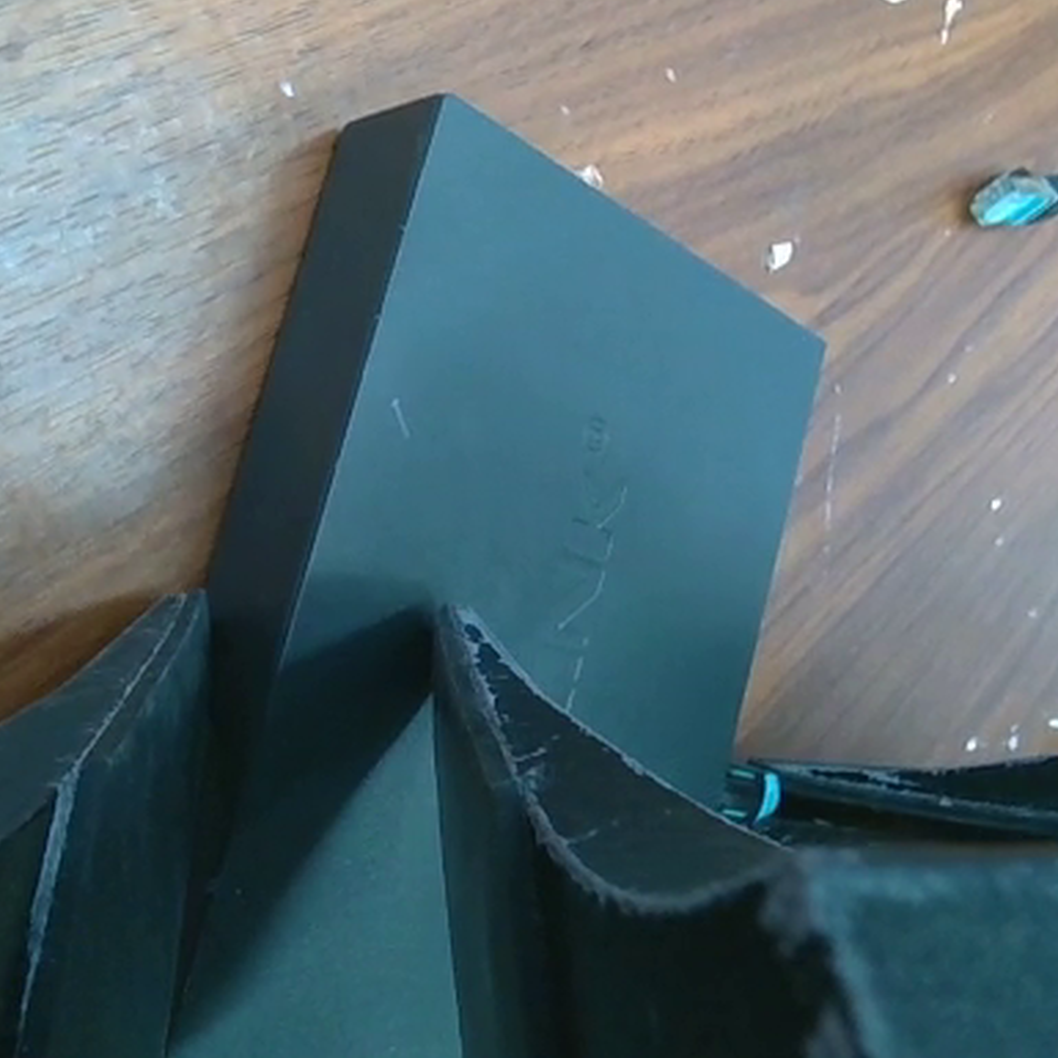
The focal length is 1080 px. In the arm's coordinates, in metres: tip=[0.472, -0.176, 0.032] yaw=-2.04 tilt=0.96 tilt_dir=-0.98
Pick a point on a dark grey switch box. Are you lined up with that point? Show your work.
Dark grey switch box: pixel (531, 419)
Spot straight below the gripper: (321, 624)
Gap right in the image ~ 0.032 m
Gap up in the image ~ 0.029 m
Image right, in the arm's axes = (cos(yaw), sin(yaw)) = (cos(-2.04), sin(-2.04)) = (-0.452, -0.892)
Image up, in the arm's axes = (-sin(yaw), cos(yaw)) = (0.892, -0.452)
Move = gap right * image right + gap up * image up = 0.032 * (-0.452, -0.892) + 0.029 * (0.892, -0.452) = (0.011, -0.042) m
Goal = tip + move = (0.472, -0.176) + (0.011, -0.042) = (0.483, -0.218) m
Distance to move = sqrt(0.011**2 + (-0.042)**2) = 0.043 m
Lined up (within 0.02 m)? 0.043 >= 0.02, so no
